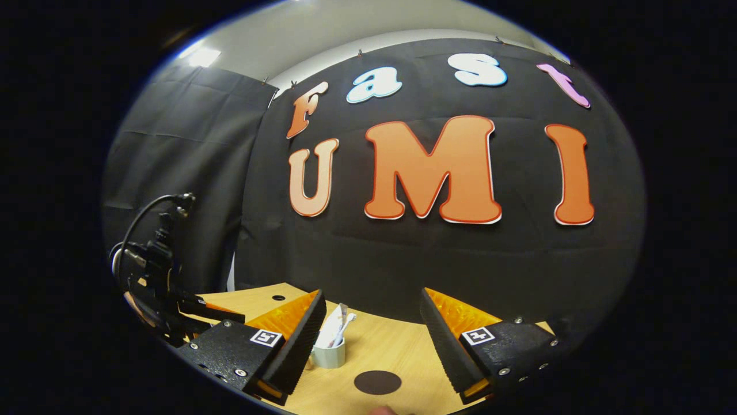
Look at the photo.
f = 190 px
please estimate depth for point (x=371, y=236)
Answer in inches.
20.8 inches
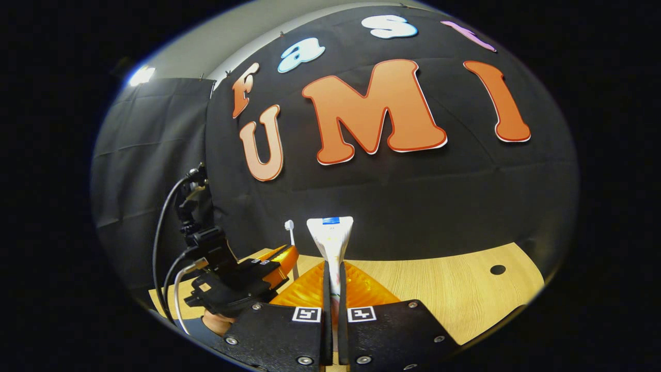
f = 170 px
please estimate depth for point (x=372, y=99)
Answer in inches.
14.2 inches
